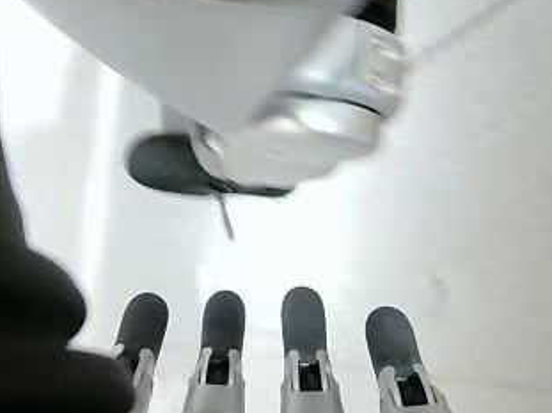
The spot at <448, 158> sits 615 millimeters from the camera.
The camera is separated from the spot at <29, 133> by 557 millimeters.
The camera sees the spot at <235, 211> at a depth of 597 millimeters.
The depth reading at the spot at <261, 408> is 620 millimeters.
